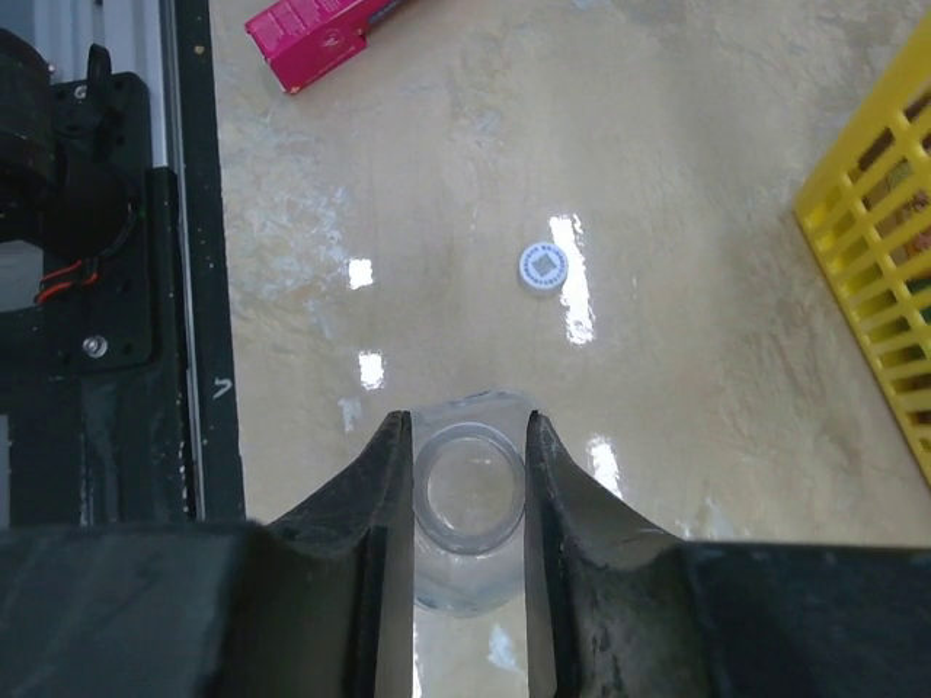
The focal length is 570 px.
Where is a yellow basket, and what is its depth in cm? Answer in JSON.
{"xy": [861, 204], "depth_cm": 26.9}
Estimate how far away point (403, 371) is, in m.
0.34
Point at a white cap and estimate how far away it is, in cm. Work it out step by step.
Pixel: (544, 262)
Edge pixels: (518, 268), (568, 268)
Span in the image = 568 - 518 = 50 px
Actual span ≈ 2.9 cm
Depth = focal length · actual span / span in the image = 570 · 2.9 / 50 = 33.1 cm
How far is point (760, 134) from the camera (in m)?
0.35
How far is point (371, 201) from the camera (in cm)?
36.3
